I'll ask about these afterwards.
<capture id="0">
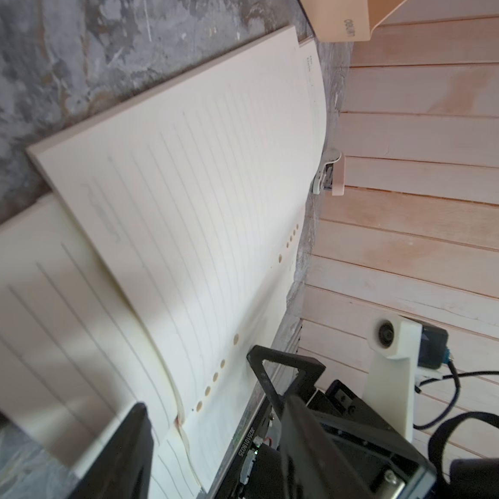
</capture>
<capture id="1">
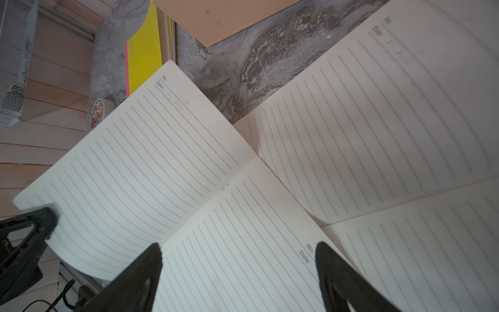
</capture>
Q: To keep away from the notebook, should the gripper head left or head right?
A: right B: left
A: B: left
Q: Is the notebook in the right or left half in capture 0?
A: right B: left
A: B: left
